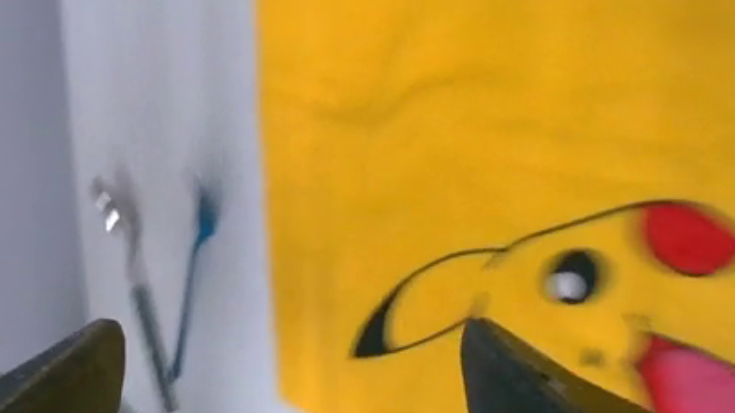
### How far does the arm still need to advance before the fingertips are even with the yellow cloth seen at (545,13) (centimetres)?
14.6

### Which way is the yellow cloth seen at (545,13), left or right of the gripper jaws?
right

